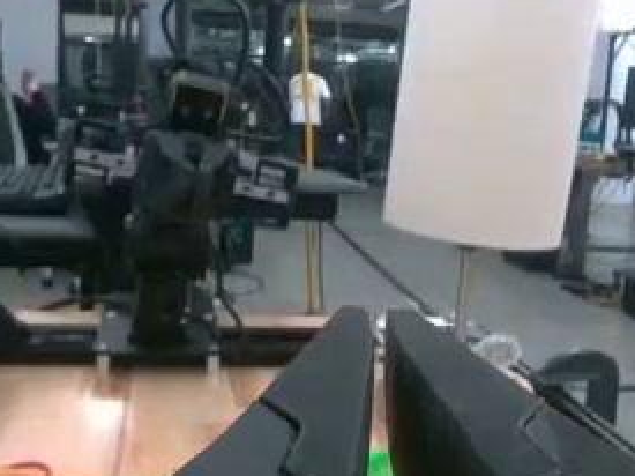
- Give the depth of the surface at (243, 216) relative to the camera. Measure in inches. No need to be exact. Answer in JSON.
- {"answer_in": 25}
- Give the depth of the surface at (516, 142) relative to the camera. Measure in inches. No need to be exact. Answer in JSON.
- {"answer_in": 23}
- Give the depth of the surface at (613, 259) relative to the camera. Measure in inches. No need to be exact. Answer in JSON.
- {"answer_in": 176}
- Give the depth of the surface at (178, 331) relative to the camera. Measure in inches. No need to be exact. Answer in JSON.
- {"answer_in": 30}
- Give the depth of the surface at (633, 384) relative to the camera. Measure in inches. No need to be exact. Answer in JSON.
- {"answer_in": 125}
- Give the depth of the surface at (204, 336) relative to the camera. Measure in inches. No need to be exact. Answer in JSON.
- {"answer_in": 31}
